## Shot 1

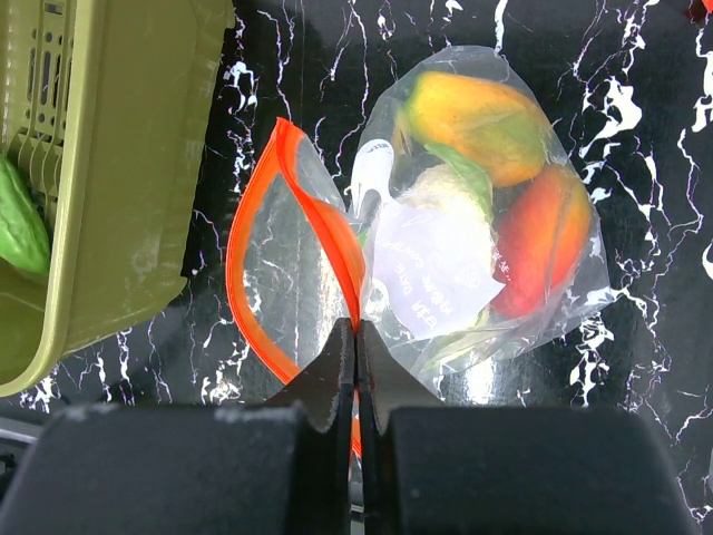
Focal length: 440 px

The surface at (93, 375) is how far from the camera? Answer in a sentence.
From the lens, the surface at (93, 375) is about 19.7 in away.
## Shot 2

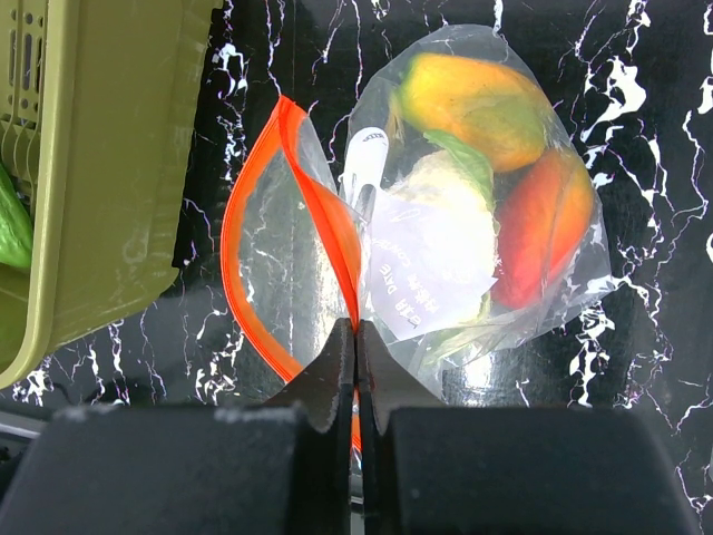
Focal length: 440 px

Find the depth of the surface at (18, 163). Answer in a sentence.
The camera is separated from the surface at (18, 163) by 17.1 in.
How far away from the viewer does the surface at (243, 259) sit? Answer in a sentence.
Looking through the camera, the surface at (243, 259) is about 16.2 in away.
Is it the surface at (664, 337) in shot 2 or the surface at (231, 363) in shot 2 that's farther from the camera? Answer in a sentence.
Between the surface at (664, 337) in shot 2 and the surface at (231, 363) in shot 2, the one lying at greater depth is the surface at (231, 363) in shot 2.
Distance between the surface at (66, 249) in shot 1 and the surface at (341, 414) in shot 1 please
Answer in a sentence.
The distance from the surface at (66, 249) in shot 1 to the surface at (341, 414) in shot 1 is 10.6 in.
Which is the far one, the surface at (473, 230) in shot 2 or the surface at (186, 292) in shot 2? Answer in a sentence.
When the surface at (473, 230) in shot 2 and the surface at (186, 292) in shot 2 are compared by camera distance, the farther is the surface at (186, 292) in shot 2.
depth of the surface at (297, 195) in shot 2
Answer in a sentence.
The surface at (297, 195) in shot 2 lies at roughly 15.1 in from the camera.
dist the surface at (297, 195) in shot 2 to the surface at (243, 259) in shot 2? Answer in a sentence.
The actual distance between the surface at (297, 195) in shot 2 and the surface at (243, 259) in shot 2 is close to 3.3 in.
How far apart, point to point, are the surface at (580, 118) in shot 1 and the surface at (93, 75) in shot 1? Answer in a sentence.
In the real scene, the surface at (580, 118) in shot 1 and the surface at (93, 75) in shot 1 are separated by 12.8 in, point to point.
